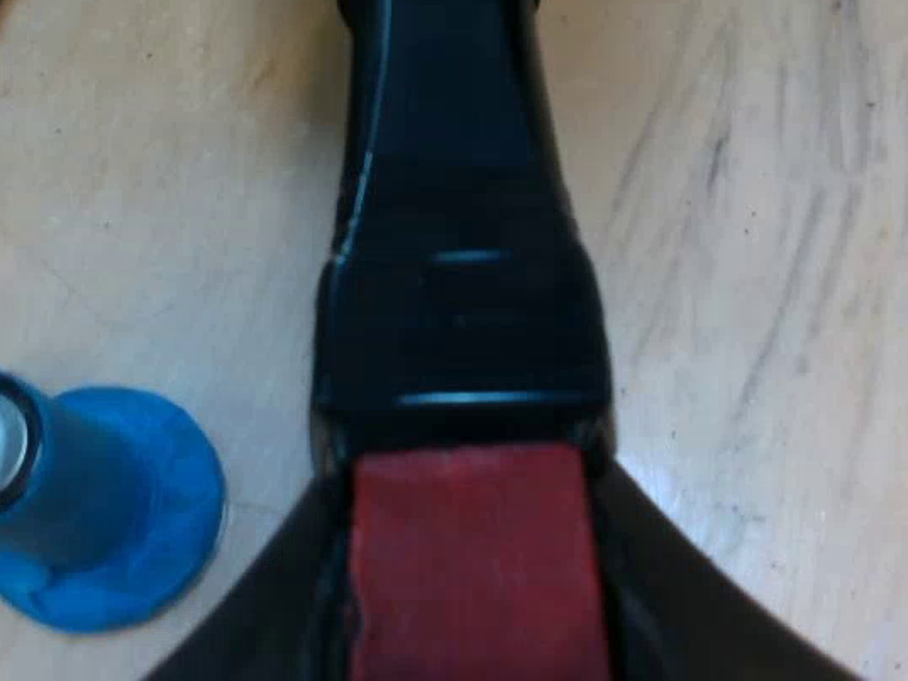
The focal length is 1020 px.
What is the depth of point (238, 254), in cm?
24.3
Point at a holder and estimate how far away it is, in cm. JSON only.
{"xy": [453, 207], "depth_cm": 9.9}
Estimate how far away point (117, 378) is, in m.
0.23
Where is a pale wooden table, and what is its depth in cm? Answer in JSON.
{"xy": [775, 207], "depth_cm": 24.3}
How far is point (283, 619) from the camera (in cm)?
8.2
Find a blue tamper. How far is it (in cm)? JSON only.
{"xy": [63, 503], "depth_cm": 17.0}
